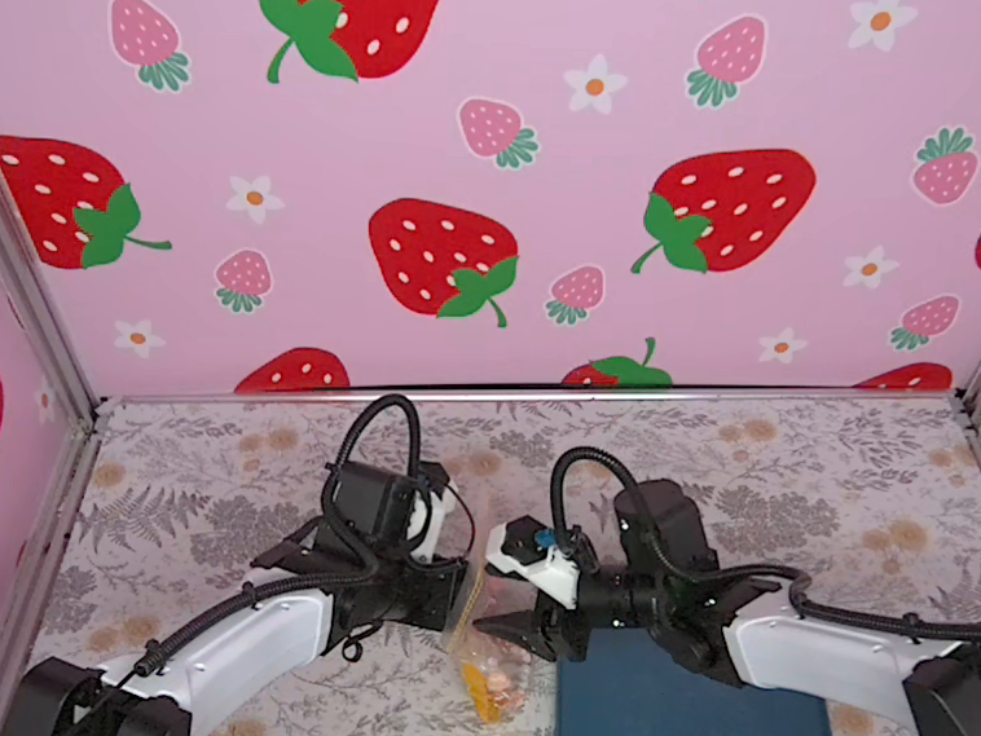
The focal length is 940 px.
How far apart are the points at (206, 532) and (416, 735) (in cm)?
36.5
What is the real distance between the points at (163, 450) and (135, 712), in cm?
76.3
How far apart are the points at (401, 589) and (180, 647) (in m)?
0.270
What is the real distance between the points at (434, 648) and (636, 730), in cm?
22.8
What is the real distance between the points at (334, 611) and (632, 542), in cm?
24.9
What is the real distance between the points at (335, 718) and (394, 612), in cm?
21.9
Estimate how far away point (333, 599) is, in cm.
65.7
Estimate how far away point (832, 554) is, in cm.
109.3
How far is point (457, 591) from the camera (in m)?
0.828
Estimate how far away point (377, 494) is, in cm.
73.3
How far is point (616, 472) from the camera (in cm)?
69.1
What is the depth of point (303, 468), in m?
1.177
